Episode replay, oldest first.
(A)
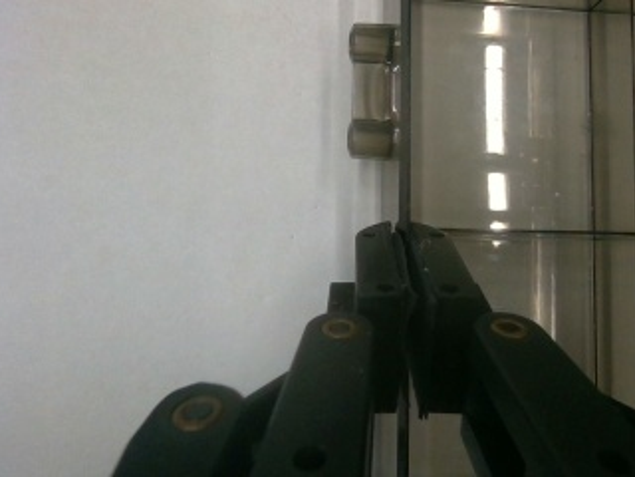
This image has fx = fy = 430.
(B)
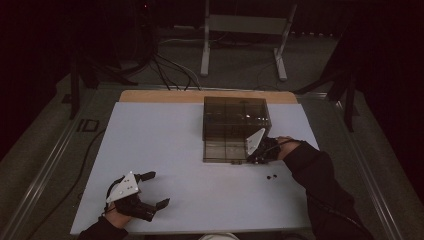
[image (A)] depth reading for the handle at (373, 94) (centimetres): 11.0
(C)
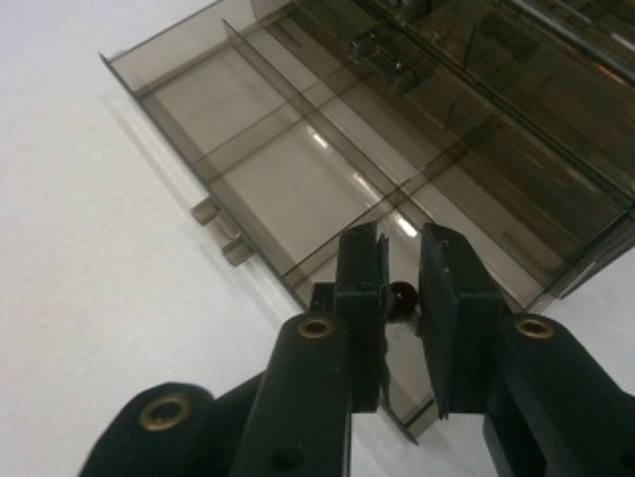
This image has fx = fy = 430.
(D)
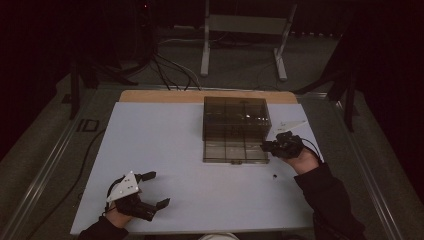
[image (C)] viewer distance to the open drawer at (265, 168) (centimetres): 22.3
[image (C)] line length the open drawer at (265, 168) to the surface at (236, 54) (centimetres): 8.4
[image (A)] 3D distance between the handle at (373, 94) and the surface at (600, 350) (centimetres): 10.2
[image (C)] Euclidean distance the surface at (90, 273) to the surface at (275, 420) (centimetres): 18.2
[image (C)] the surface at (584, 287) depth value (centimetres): 18.2
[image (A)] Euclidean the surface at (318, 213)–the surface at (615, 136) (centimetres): 9.7
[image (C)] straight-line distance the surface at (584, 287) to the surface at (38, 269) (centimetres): 24.9
